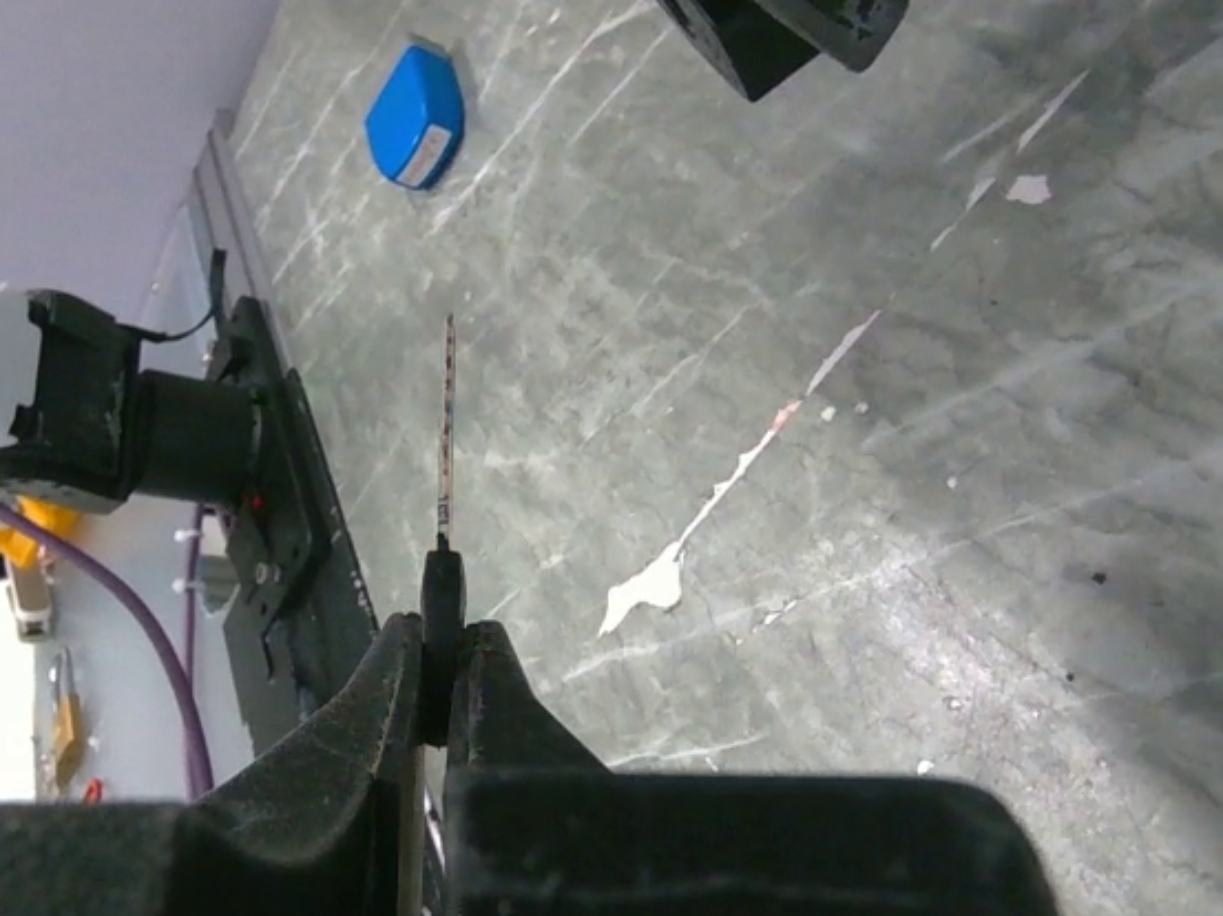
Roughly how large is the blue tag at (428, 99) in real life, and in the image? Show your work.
Physical size ≈ 5.8 cm
Endpoints: (388, 180), (450, 55)
Apparent size = √((450 - 388)² + (180 - 55)²) = 140 px
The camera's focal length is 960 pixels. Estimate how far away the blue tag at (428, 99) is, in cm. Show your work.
Depth = focal length × physical size / apparent size = 960 × 5.8 / 140 = 39.8 cm
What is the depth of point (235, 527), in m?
0.50
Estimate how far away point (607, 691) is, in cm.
27.3
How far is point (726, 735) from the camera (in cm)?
23.7
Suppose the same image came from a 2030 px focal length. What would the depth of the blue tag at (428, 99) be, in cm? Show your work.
Depth = focal length × physical size / apparent size = 2030 × 5.8 / 140 = 84.1 cm
